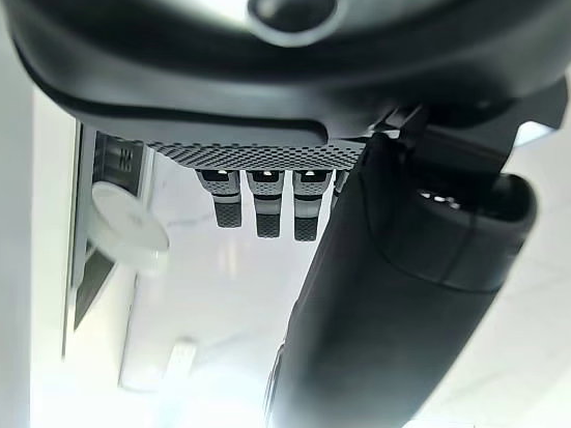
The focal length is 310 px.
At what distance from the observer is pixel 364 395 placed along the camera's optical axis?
2.63 inches

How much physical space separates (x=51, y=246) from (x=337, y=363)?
1.102ft

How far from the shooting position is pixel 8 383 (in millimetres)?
313

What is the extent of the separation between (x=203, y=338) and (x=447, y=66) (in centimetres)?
111.5

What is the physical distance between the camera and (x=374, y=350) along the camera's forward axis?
0.207 feet

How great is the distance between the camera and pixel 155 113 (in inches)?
2.48

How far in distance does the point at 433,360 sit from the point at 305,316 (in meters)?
0.028

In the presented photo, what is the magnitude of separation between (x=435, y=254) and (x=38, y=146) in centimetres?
29.0

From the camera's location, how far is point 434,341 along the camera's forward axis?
6.1 centimetres

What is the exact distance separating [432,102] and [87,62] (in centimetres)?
5.9

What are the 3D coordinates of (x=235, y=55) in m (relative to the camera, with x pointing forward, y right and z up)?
(0.053, -0.008, 0.026)

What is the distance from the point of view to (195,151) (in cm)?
9.0

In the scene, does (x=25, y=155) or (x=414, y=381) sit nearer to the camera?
(x=414, y=381)

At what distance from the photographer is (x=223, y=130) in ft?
0.219

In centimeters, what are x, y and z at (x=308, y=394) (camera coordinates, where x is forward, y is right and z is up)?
(6.9, 0.5, -4.1)

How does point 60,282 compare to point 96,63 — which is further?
point 60,282

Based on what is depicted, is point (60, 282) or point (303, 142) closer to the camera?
point (303, 142)

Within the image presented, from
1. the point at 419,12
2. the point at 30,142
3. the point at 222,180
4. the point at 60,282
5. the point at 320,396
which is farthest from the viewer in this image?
the point at 60,282

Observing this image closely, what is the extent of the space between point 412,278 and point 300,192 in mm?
114

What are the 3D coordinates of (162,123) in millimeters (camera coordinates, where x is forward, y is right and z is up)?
(65, -25, 18)

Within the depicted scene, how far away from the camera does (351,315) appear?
0.062 metres

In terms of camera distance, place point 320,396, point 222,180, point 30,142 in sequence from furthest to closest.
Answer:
point 30,142, point 222,180, point 320,396

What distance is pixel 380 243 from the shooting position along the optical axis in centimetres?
5.5
